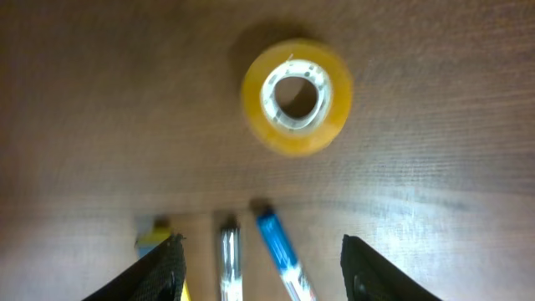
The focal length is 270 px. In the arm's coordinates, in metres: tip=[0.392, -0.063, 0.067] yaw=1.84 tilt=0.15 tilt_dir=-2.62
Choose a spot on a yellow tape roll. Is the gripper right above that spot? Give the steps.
Yellow tape roll: pixel (299, 58)
Spot straight below the gripper: (270, 170)
Gap right in the image ≈ 0.014 m
Gap up in the image ≈ 0.067 m
Image right, in the arm's axes = (cos(yaw), sin(yaw)) = (cos(1.84), sin(1.84)) = (-0.266, 0.964)
Image up, in the arm's axes = (-sin(yaw), cos(yaw)) = (-0.964, -0.266)
Move = gap right * image right + gap up * image up = 0.014 * (-0.266, 0.964) + 0.067 * (-0.964, -0.266) = (-0.068, -0.004) m
Target = tip + move = (0.392, -0.063) + (-0.068, -0.004) = (0.324, -0.067) m
Length of the move = sqrt((-0.068)^2 + (-0.004)^2) = 0.068 m
Lined up (within 0.02 m)? 0.068 >= 0.02, so no
